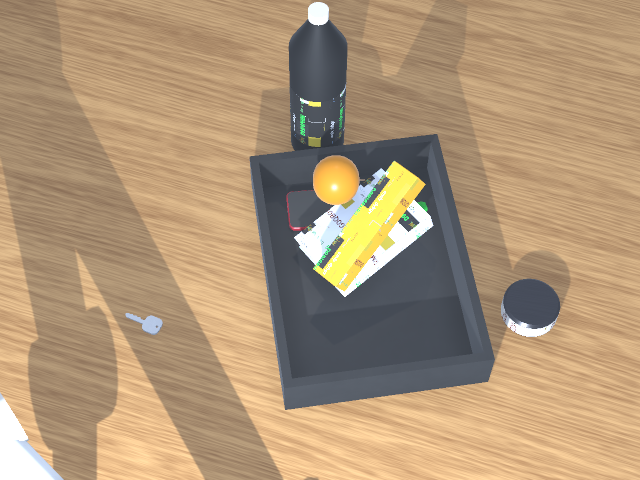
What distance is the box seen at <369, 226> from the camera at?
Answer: 1.70 meters
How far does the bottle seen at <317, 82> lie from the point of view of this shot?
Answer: 1.75 meters
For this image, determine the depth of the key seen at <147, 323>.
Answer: 1.75 meters
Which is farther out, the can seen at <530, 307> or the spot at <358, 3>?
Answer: the spot at <358, 3>
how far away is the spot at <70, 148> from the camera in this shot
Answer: 1.93 meters
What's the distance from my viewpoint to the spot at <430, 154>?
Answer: 1.87 meters
